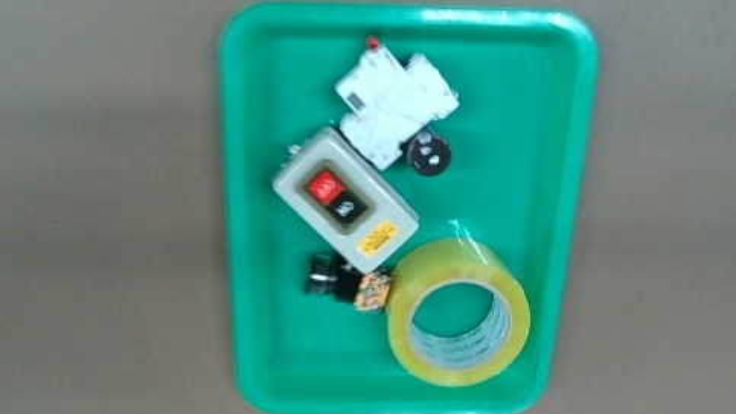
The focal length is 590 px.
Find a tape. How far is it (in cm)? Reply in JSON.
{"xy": [460, 359], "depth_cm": 48.4}
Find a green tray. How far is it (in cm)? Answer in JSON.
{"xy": [313, 358], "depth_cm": 52.0}
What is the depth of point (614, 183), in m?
0.470
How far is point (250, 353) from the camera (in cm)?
49.1
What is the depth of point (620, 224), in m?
0.483
